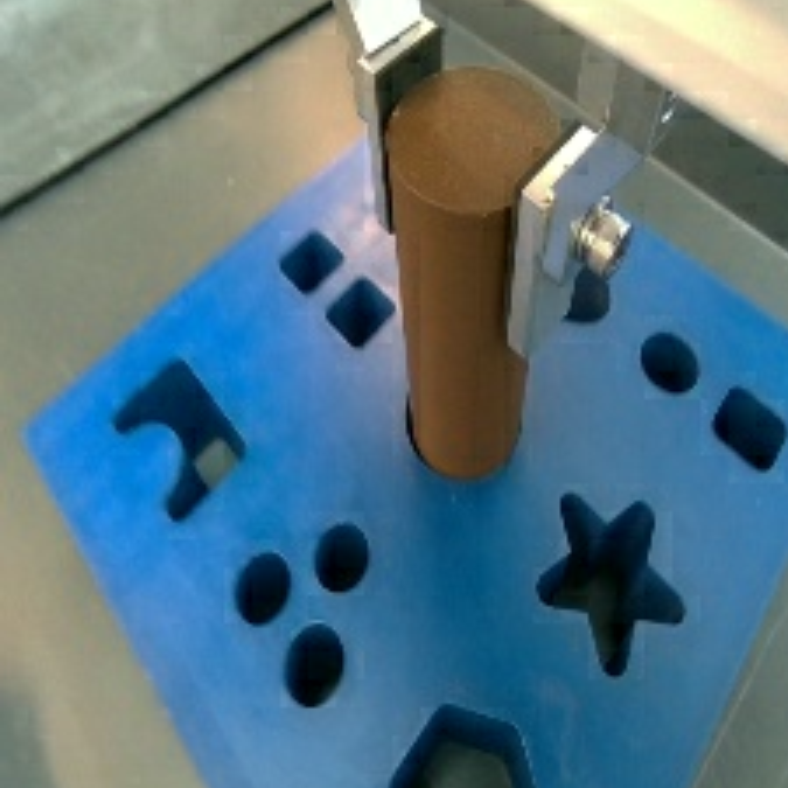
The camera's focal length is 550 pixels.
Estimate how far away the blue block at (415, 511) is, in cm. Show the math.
Real size: about 24.5 cm
Endpoints: (92, 372), (745, 654)
Size in pixels = sqrt((745 - 92)^2 + (654 - 372)^2) = 711 px
Distance = focal length * real size / size in pixels = 550 * 24.5 / 711 = 19.0 cm
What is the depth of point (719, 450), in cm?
19.6
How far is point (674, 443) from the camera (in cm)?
19.7
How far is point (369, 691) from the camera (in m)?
0.162
